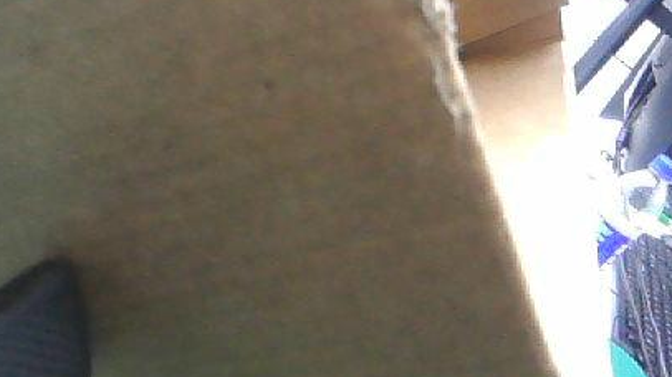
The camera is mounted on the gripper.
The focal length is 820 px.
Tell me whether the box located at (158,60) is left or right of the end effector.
left

